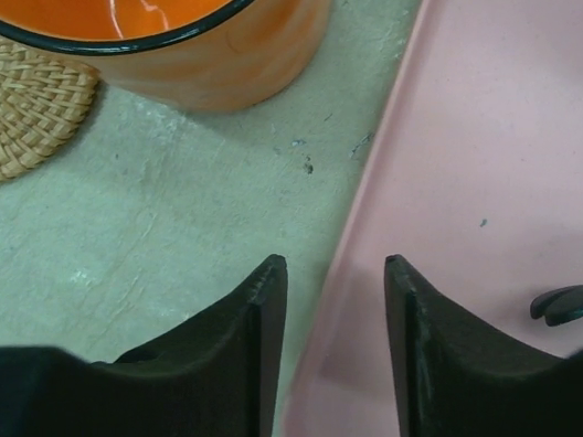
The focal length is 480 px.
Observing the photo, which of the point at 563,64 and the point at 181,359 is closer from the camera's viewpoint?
the point at 181,359

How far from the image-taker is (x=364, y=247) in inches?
6.74

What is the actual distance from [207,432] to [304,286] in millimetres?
107

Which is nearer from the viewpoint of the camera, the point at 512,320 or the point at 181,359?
the point at 181,359

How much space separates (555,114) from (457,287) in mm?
71

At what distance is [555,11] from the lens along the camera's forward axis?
0.158 m

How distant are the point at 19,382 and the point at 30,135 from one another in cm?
16.2

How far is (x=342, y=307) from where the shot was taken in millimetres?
173

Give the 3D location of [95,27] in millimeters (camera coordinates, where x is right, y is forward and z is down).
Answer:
(-65, 166, -64)

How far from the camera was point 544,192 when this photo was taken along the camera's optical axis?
0.533 feet

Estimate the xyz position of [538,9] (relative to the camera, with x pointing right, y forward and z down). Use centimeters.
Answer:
(8.7, 15.9, -7.4)

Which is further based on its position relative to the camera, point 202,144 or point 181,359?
point 202,144

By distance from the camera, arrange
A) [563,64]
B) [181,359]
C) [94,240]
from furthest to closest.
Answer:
[94,240] → [563,64] → [181,359]

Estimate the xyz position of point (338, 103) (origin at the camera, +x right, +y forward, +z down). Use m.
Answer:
(0.017, 0.170, -0.041)

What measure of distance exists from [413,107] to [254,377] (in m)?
0.112

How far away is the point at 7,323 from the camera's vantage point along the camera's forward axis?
0.189 metres

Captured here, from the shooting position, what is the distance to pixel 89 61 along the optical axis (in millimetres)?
96

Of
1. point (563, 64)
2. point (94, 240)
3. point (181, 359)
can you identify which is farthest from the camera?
point (94, 240)

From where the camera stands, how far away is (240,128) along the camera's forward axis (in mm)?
174

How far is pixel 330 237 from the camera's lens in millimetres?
173

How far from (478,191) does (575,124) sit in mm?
42

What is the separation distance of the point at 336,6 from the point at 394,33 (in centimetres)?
2.3

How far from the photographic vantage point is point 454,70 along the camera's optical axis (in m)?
0.164
